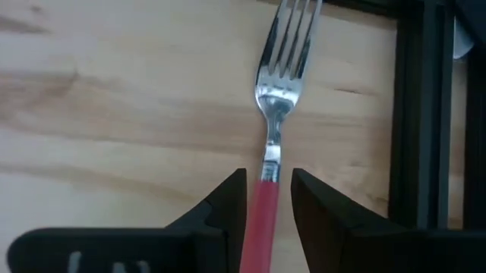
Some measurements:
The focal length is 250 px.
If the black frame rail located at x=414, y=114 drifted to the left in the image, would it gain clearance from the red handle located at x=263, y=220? No.
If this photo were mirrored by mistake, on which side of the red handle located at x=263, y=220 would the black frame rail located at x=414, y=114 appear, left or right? Left.
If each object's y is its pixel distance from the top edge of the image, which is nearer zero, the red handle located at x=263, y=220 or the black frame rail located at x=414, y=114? The black frame rail.
